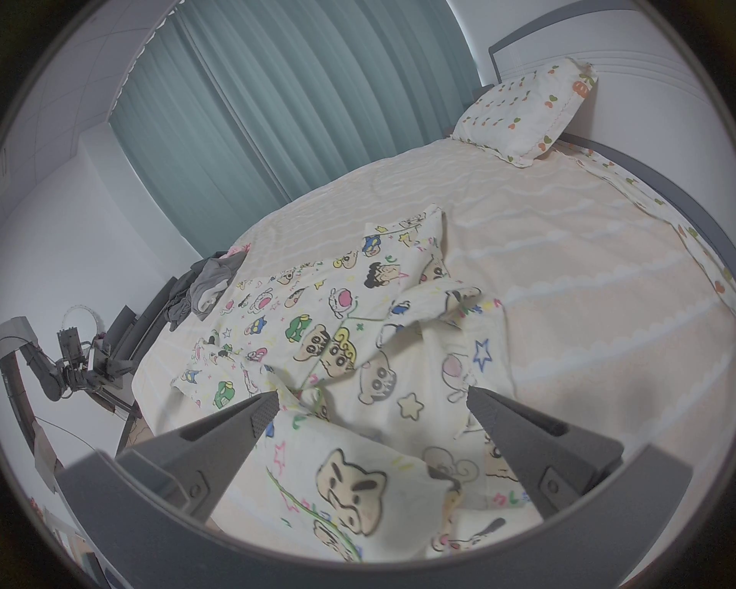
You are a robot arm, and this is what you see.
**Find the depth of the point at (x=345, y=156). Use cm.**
128.2 cm

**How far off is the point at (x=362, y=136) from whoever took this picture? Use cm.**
116.7 cm

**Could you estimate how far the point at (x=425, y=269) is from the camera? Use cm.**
22.3 cm

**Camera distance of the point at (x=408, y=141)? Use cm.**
116.4 cm

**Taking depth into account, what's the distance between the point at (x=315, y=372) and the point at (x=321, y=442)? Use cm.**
7.7 cm

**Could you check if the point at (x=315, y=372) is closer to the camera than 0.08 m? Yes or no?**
No

